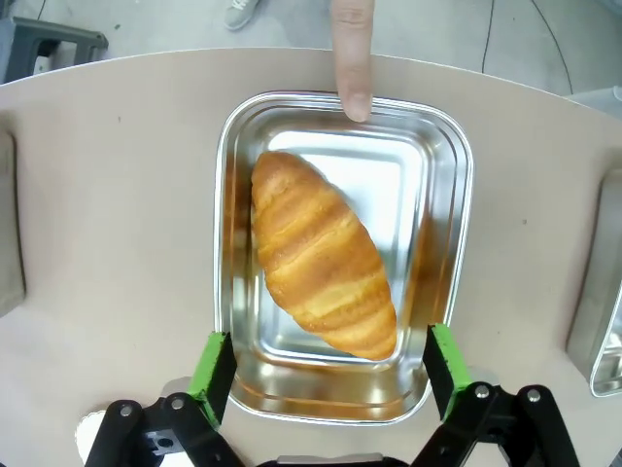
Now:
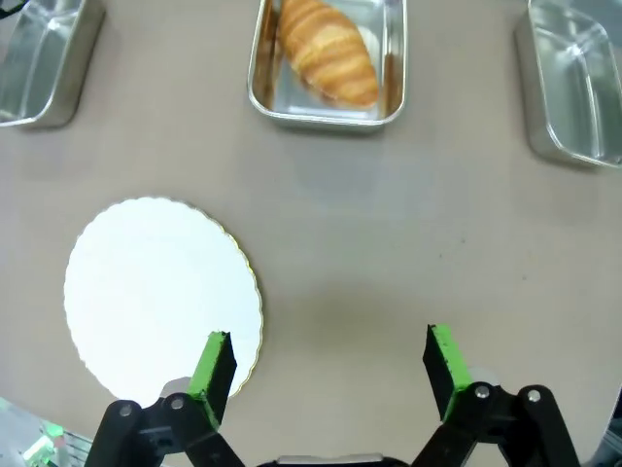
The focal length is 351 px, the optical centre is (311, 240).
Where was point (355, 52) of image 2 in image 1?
[369, 313]
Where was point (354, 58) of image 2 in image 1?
[368, 322]
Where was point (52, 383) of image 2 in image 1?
out of view
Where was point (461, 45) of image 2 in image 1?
[526, 223]
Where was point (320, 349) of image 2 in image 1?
out of view
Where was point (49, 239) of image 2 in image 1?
[51, 408]
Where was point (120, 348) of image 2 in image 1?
out of view
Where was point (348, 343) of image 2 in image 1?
out of view
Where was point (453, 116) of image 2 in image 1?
[490, 333]
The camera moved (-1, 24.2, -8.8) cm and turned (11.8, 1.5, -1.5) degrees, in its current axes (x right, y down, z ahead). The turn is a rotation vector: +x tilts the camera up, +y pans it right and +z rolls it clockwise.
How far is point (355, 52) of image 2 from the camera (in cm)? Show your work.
Same point in image 1: (369, 313)
Lens distortion: too large to triangulate
Depth ≈ 27.0 cm
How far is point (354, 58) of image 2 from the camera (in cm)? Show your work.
Same point in image 1: (368, 322)
Lens distortion: too large to triangulate
Depth ≈ 27.1 cm
